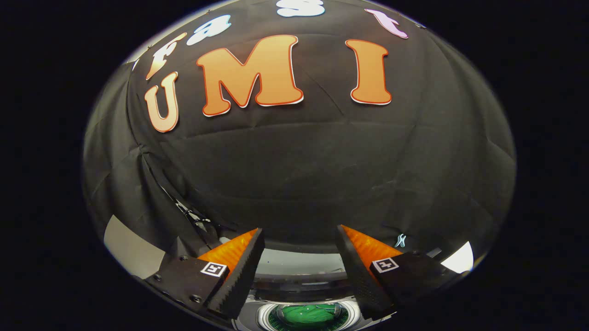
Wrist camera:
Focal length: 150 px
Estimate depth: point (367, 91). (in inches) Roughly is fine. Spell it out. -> seventeen inches
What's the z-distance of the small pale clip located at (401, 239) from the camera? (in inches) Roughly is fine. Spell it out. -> thirty-five inches
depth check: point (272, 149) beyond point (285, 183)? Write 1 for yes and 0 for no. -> 0
